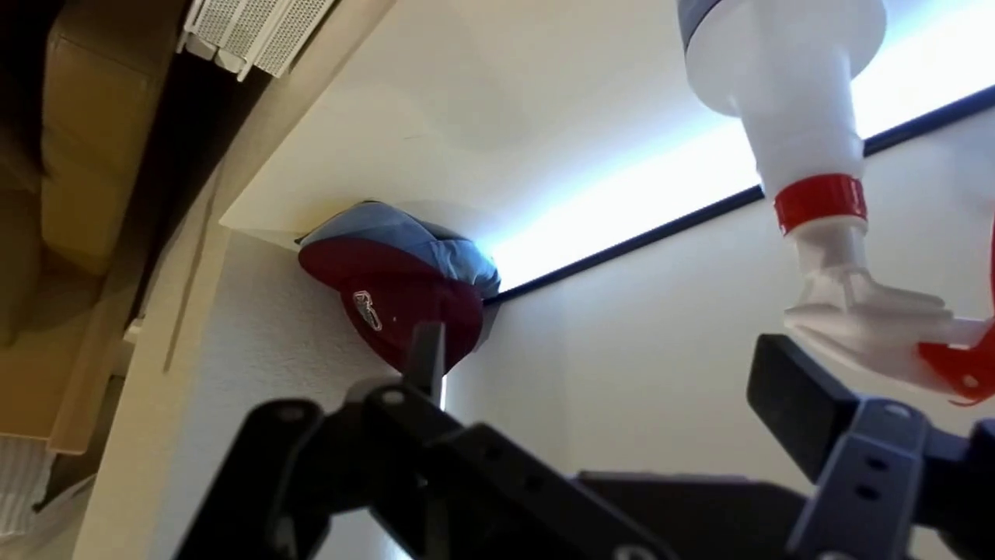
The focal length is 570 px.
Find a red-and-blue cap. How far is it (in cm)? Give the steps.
Position in the image: (396, 287)
Edges: (349, 208), (471, 350)
Span in pixels = √((471 - 349)² + (350 - 208)²) = 187 px
True span ≈ 25.9 cm
Depth = focal length · true span / span in pixels = 570 · 25.9 / 187 = 78.9 cm
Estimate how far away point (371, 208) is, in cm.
69.9
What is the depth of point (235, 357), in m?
0.73
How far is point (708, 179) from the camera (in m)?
0.62
